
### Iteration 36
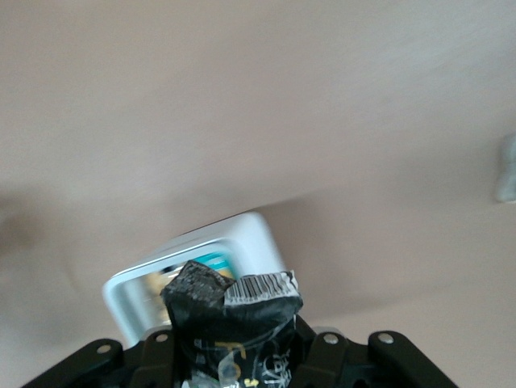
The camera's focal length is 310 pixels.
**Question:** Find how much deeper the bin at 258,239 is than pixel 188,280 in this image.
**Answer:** 227 mm

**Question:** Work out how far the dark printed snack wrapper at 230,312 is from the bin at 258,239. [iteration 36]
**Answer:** 242 mm


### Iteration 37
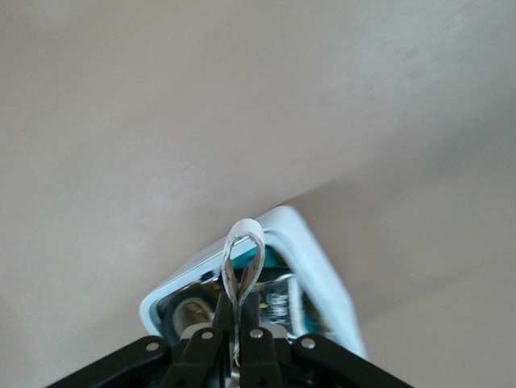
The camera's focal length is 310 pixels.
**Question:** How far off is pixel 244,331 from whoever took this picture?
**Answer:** 119 mm

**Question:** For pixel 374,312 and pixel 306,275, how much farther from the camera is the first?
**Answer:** 121 mm

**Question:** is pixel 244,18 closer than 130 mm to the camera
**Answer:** no

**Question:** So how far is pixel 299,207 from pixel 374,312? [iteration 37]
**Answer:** 145 mm

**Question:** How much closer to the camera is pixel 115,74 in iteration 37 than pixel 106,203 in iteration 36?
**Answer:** 72 mm


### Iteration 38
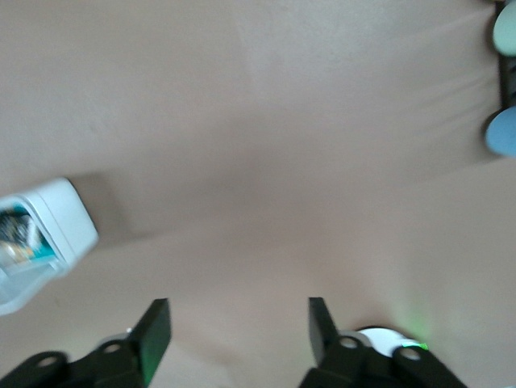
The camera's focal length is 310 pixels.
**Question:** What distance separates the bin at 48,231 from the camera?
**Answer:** 508 mm

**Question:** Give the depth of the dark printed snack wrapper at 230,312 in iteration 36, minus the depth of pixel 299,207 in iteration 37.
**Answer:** -237 mm

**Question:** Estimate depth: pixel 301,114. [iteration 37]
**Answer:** 322 mm

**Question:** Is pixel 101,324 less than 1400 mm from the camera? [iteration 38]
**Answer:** yes

